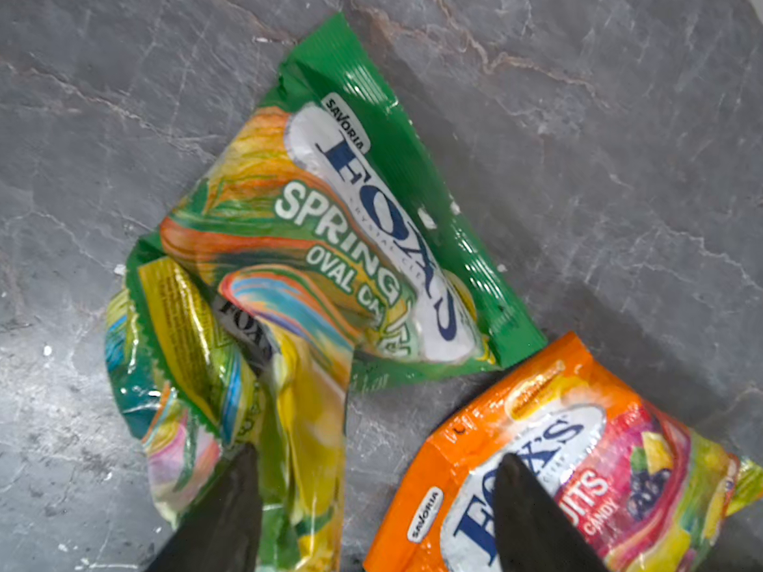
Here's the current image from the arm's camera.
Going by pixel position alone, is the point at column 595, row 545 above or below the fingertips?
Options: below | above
below
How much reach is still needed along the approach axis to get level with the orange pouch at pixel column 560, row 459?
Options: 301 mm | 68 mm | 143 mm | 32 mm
68 mm
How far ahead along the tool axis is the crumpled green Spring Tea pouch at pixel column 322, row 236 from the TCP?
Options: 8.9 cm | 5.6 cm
5.6 cm
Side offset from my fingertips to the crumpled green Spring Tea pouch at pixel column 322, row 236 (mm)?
Left: 16 mm
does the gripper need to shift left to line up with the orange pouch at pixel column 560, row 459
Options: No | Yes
No
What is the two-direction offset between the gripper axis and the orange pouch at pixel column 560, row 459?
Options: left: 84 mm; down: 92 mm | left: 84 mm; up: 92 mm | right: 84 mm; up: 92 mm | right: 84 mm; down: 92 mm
right: 84 mm; down: 92 mm
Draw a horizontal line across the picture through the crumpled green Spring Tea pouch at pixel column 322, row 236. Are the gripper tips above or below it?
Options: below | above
below
